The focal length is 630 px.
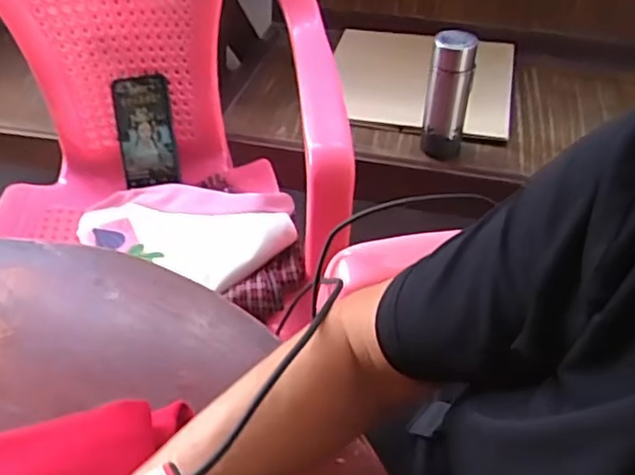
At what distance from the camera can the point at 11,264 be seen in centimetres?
56.1

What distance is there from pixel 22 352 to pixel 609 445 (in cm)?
44.9

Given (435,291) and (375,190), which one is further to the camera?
(375,190)

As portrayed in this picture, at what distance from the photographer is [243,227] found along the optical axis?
0.704 meters

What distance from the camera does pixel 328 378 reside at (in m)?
0.370

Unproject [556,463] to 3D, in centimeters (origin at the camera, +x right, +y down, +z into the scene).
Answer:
(10.0, 9.5, 26.3)

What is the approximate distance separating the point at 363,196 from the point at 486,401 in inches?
24.94

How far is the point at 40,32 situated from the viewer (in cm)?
79.0

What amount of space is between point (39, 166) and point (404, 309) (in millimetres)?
897

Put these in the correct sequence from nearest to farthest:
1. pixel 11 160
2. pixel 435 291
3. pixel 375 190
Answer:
pixel 435 291
pixel 375 190
pixel 11 160

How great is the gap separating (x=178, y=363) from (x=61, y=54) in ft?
1.658

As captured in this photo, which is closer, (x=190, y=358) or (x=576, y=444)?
(x=576, y=444)

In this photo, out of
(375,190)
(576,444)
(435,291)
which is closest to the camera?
(576,444)

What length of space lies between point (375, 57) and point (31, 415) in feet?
3.049

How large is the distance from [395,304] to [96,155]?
669mm

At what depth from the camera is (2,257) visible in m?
0.566

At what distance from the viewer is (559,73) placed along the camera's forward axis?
42.87 inches

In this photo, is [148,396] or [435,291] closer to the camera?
[435,291]

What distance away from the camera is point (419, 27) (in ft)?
3.903

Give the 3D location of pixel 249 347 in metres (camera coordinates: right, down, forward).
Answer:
(-0.055, 0.089, 0.504)

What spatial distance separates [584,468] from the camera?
25.2 centimetres

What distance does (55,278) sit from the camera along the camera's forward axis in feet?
1.808

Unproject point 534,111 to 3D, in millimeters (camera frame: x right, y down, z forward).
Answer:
(360, -209, 1041)
